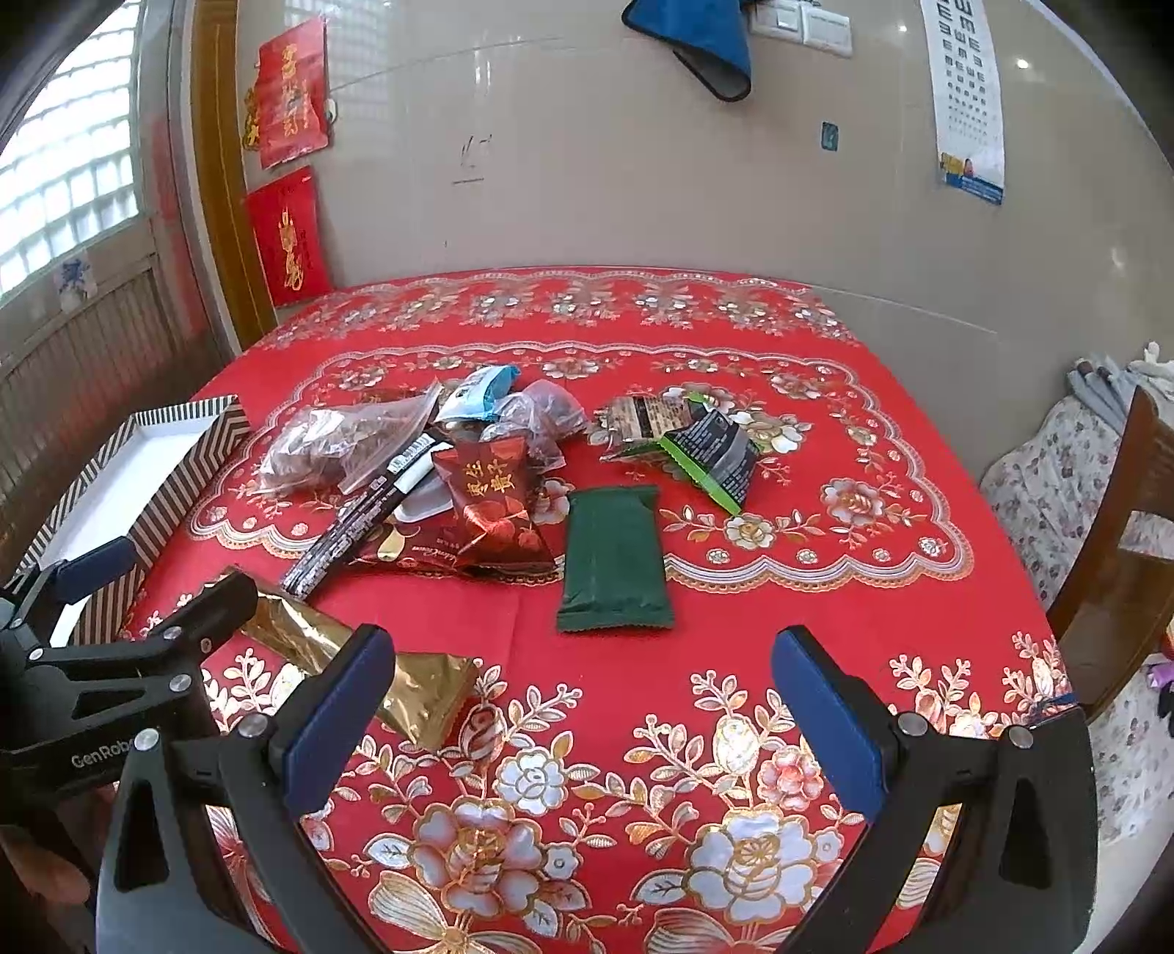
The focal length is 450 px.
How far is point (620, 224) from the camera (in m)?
0.598
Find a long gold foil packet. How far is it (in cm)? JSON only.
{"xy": [427, 696], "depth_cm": 15.4}
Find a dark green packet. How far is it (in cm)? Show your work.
Position in the image: (613, 562)
Edges: (565, 561), (663, 557)
Apparent size = √((663 - 565)² + (561 - 557)²) = 98 px
Real size ≈ 4.8 cm
Depth = focal length × real size / apparent size = 450 × 4.8 / 98 = 22.0 cm
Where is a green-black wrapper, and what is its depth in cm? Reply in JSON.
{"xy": [705, 448], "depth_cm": 24.9}
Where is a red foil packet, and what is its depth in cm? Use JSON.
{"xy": [496, 507], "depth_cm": 22.0}
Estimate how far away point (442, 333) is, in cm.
45.8
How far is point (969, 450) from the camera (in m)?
0.758
